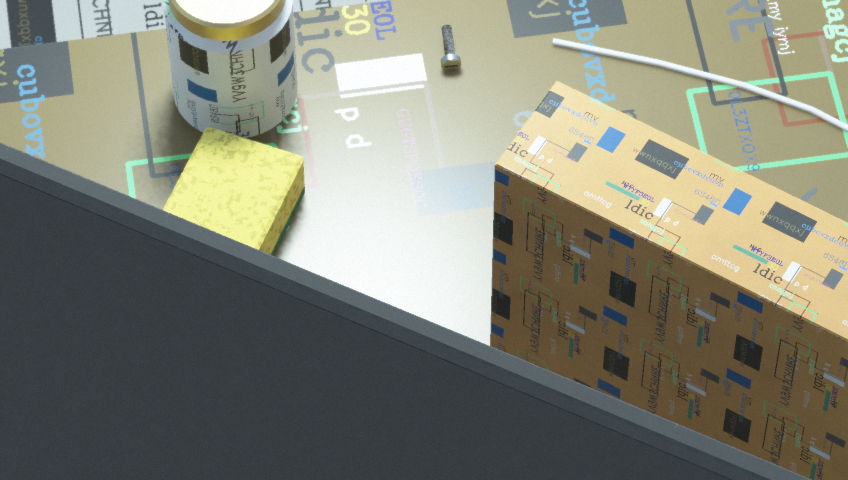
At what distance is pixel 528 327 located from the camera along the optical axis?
5.060 ft

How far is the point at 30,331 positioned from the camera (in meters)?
1.350

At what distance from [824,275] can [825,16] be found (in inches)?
19.25

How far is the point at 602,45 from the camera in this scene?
1.870 m

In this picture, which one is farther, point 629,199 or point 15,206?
point 629,199

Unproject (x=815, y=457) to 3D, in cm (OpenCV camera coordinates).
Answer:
(17.6, 9.8, 148.6)

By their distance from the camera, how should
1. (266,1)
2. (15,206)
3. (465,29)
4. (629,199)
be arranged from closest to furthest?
(15,206) < (629,199) < (266,1) < (465,29)

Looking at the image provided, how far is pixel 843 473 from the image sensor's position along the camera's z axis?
1483mm

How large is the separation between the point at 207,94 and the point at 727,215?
1.461 feet

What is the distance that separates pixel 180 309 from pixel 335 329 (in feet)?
0.249

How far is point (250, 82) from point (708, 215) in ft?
1.382

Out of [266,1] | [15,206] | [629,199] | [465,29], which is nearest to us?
[15,206]

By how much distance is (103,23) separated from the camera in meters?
2.836

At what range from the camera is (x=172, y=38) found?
5.838ft

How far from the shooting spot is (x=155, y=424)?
1364mm

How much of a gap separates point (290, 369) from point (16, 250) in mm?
121

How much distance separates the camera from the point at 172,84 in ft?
6.017

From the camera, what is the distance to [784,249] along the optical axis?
1425mm

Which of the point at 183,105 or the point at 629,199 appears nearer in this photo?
the point at 629,199

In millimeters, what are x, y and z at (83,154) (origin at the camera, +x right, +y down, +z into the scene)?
(-189, -47, 1830)

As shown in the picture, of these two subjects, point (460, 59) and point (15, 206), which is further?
point (460, 59)

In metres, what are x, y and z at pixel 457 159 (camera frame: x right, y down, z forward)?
(0.019, -0.045, 1.827)

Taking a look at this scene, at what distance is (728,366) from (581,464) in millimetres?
259
